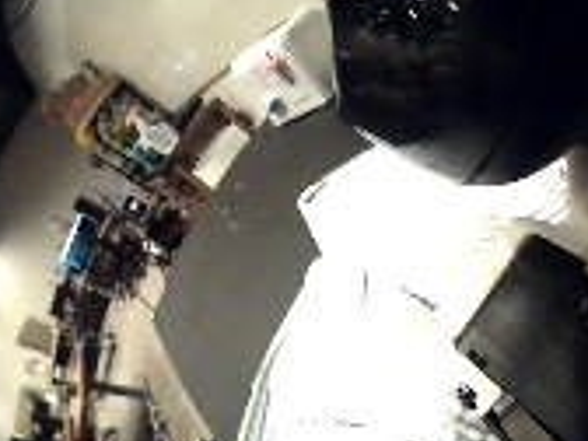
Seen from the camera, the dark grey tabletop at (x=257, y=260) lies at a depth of 43.1 cm.
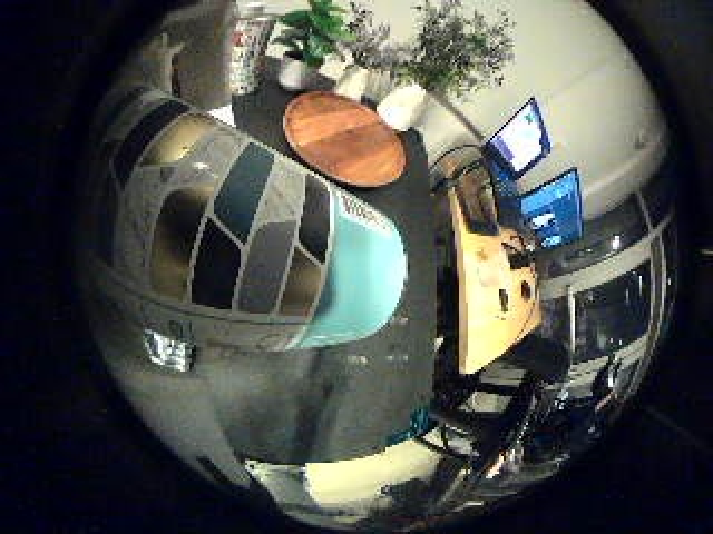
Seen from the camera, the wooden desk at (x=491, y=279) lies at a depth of 44.0 cm.
